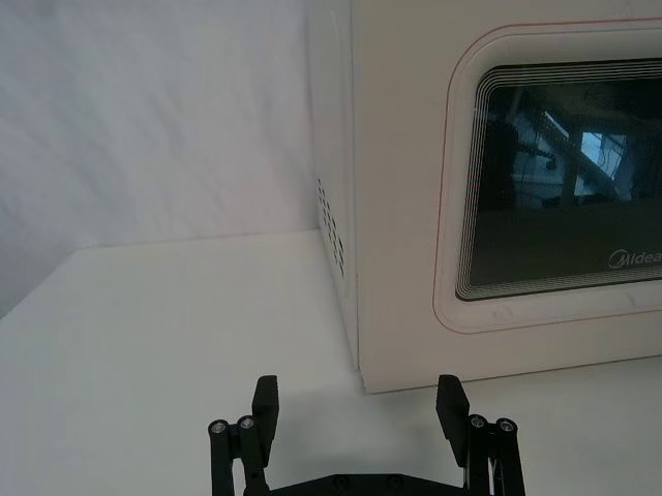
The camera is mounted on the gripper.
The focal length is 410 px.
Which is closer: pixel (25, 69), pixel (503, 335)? pixel (503, 335)
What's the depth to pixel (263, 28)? 413 millimeters
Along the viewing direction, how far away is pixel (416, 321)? 237 millimeters
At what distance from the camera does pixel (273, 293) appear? 394 millimeters
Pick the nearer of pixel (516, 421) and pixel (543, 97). pixel (543, 97)
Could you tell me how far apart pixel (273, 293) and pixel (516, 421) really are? 233 millimeters
